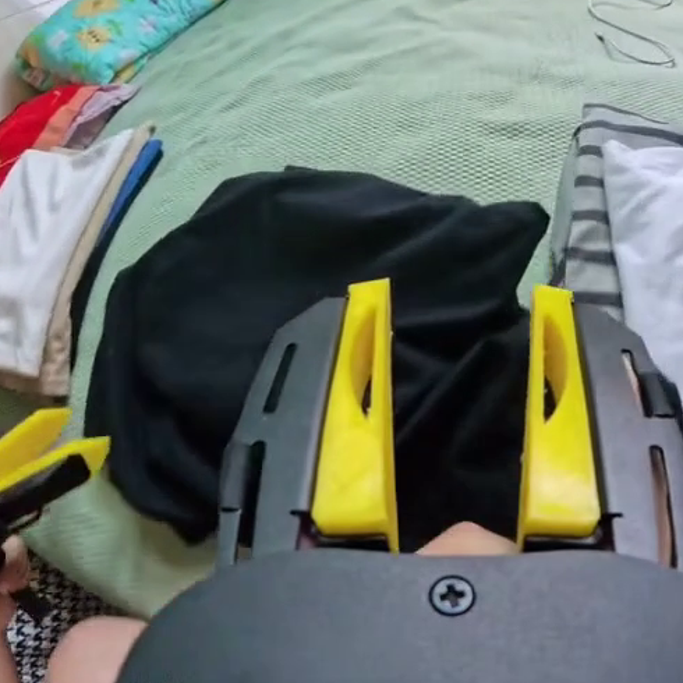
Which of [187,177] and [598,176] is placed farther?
[187,177]

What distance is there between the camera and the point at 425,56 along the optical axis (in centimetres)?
41.5

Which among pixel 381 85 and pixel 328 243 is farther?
pixel 381 85

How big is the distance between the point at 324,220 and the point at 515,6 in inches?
22.79

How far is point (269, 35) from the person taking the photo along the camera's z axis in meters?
0.575

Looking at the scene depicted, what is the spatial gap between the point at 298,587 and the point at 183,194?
44.3 centimetres

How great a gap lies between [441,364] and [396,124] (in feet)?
0.913

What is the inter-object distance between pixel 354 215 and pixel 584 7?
0.628 meters

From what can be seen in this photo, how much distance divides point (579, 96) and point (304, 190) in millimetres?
312

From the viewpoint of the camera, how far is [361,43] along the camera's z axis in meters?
0.467

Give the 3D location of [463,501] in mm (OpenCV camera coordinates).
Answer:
(62, 90, 200)

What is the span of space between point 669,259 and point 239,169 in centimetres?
40.8

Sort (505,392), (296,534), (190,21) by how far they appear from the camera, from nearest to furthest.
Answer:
1. (296,534)
2. (505,392)
3. (190,21)

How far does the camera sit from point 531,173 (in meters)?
0.291

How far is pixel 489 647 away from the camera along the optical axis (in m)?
0.040

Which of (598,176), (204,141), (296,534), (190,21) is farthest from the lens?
(190,21)

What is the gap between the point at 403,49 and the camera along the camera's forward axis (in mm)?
434

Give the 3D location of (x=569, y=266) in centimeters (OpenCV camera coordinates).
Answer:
(14.8, -4.8, 22.2)

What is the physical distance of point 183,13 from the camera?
719 millimetres

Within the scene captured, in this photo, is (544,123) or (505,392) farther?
(544,123)

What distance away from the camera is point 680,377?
159mm

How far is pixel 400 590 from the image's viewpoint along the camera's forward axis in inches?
1.94

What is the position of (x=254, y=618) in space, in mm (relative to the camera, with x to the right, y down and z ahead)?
(-16, 40, 51)
